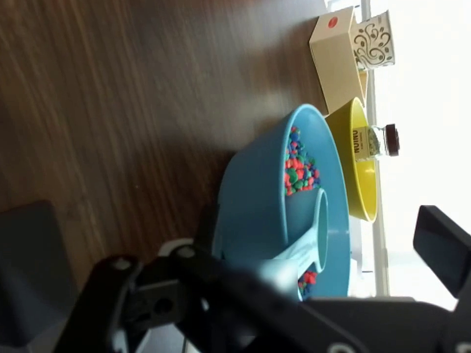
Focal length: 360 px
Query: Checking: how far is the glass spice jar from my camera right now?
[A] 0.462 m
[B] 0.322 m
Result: A
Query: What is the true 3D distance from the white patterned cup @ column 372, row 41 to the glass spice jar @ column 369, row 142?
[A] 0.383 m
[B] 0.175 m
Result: B
